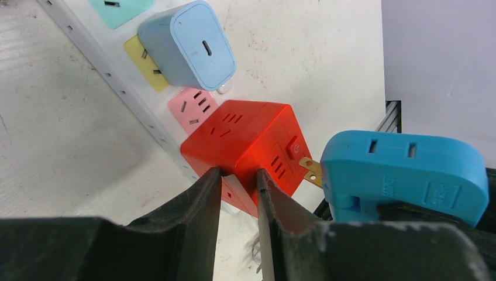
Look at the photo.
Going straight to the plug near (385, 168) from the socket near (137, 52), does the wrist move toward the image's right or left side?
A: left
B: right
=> B
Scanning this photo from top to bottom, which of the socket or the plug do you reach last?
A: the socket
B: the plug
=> B
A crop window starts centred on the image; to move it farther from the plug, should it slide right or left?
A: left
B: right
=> A
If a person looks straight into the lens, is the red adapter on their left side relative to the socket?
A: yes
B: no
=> A
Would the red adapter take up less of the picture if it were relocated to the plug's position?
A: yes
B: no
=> B
